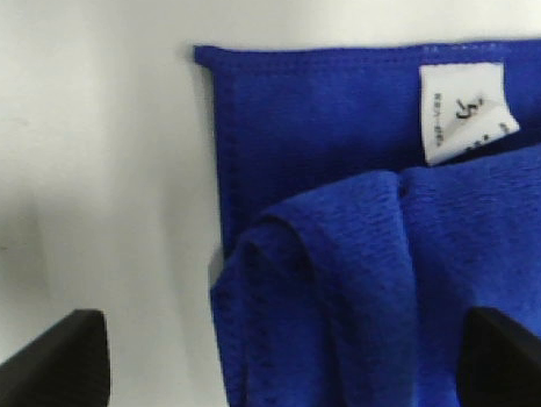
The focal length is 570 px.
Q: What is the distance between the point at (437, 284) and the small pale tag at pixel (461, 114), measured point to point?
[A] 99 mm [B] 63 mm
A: B
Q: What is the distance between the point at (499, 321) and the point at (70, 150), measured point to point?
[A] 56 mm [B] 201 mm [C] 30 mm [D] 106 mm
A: D
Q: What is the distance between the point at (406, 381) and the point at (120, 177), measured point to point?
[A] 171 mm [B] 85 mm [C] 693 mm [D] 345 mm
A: B
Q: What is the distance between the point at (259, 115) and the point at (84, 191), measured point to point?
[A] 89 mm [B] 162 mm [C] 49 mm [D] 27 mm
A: C
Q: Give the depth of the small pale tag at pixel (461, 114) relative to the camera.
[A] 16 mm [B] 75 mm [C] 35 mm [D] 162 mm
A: D
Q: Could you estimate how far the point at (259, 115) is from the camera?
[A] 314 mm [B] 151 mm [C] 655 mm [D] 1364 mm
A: B
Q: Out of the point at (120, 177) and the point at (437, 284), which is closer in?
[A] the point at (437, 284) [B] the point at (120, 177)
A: A
